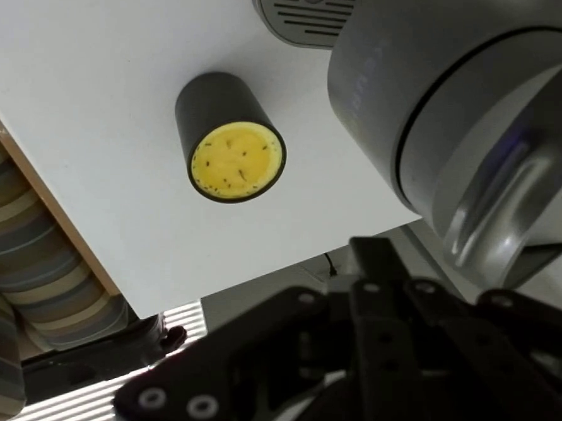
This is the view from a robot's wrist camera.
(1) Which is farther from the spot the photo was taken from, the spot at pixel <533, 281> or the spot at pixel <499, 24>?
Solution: spot at pixel <533, 281>
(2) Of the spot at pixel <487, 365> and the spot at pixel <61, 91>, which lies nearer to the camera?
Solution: spot at pixel <487, 365>
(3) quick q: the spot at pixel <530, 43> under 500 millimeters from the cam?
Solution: yes
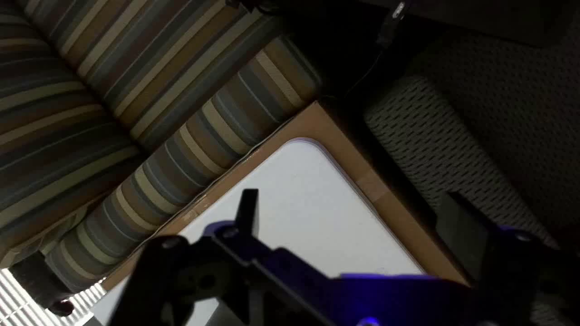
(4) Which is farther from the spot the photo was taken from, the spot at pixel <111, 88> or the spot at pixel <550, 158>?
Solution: spot at pixel <111, 88>
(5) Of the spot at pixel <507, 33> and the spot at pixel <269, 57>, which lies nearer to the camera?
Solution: spot at pixel <507, 33>
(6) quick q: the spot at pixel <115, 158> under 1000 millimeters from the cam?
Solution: yes
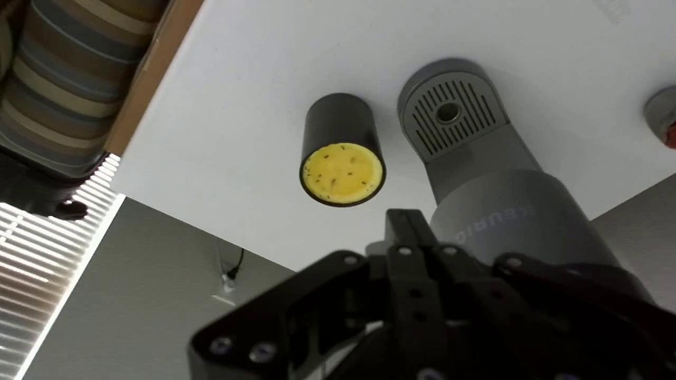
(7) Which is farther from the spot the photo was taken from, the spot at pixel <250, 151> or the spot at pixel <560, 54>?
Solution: spot at pixel <250, 151>
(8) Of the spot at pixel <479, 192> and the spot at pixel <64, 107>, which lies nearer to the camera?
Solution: spot at pixel <479, 192>
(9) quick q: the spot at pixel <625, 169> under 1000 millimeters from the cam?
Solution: yes
